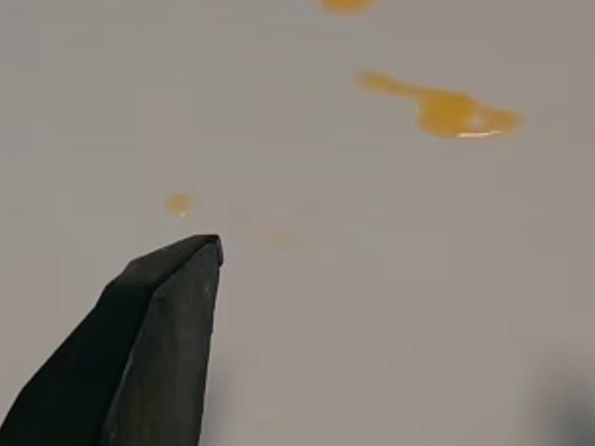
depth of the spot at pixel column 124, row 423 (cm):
8.5
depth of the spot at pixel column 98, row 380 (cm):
8.6
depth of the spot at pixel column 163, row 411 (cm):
9.8
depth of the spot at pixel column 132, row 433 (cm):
8.7
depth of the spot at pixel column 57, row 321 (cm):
18.2
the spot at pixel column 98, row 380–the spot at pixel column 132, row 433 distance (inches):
0.3
